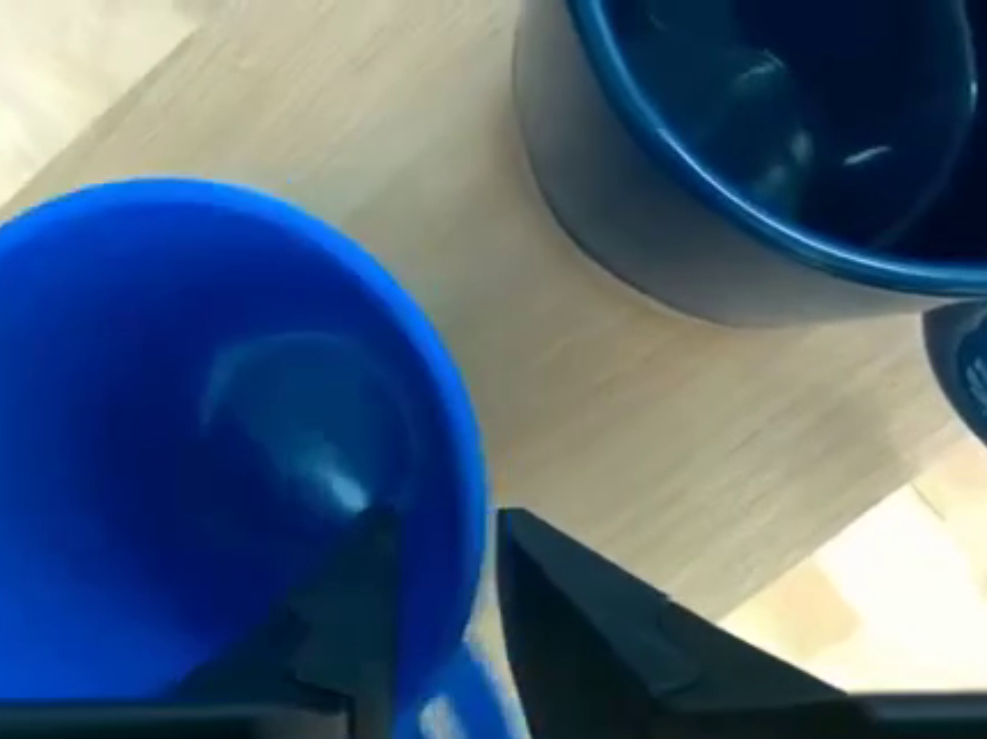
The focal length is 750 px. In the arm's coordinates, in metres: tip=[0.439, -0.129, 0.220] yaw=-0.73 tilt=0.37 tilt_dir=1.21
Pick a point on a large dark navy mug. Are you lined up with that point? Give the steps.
Large dark navy mug: at (818, 159)
Where the gripper would land: (480, 483)
Offset right in the picture ≈ 0.082 m
Offset up in the picture ≈ 0.081 m
Picture right, in the arm's axes = (cos(yaw), sin(yaw)) = (cos(-0.73), sin(-0.73)) = (0.745, -0.667)
Picture up, in the arm's axes = (-sin(yaw), cos(yaw)) = (0.667, 0.745)
Move = offset right * picture right + offset up * picture up = 0.082 * (0.745, -0.667) + 0.081 * (0.667, 0.745) = (0.115, 0.006) m
Goal = tip + move = (0.439, -0.129) + (0.115, 0.006) = (0.554, -0.123) m
Length of the move = sqrt(0.115^2 + 0.006^2) = 0.115 m
Lined up (within 0.02 m)? 0.115 >= 0.02, so no
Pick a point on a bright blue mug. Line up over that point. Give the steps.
Bright blue mug: at (79, 370)
Where the gripper would land: (480, 483)
Offset right in the picture ≈ -0.072 m
Offset up in the picture ≈ 0.026 m
Picture right, in the arm's axes = (cos(yaw), sin(yaw)) = (cos(-0.73), sin(-0.73)) = (0.745, -0.667)
Picture up, in the arm's axes = (-sin(yaw), cos(yaw)) = (0.667, 0.745)
Move = offset right * picture right + offset up * picture up = -0.072 * (0.745, -0.667) + 0.026 * (0.667, 0.745) = (-0.036, 0.067) m
Goal = tip + move = (0.439, -0.129) + (-0.036, 0.067) = (0.403, -0.062) m
Length of the move = sqrt((-0.036)^2 + 0.067^2) = 0.076 m
Already lined up (within 0.02 m)? 0.076 >= 0.02, so no
